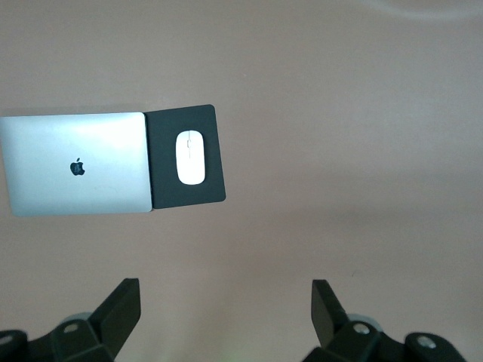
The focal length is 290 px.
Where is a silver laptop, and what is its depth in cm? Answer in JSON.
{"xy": [72, 164], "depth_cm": 61.1}
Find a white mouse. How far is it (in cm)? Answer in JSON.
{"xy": [190, 147], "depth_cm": 61.4}
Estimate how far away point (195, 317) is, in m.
0.68
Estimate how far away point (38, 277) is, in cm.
65.4
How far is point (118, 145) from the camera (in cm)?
60.8
